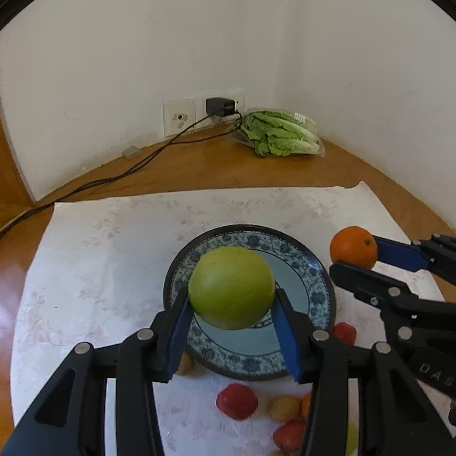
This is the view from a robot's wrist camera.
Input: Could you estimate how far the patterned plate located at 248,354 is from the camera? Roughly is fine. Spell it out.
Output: seventeen centimetres
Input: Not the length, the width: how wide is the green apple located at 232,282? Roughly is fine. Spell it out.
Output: four centimetres
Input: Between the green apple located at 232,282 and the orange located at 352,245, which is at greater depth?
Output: the orange
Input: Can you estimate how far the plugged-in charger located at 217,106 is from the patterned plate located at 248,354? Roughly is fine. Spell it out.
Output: fifty centimetres
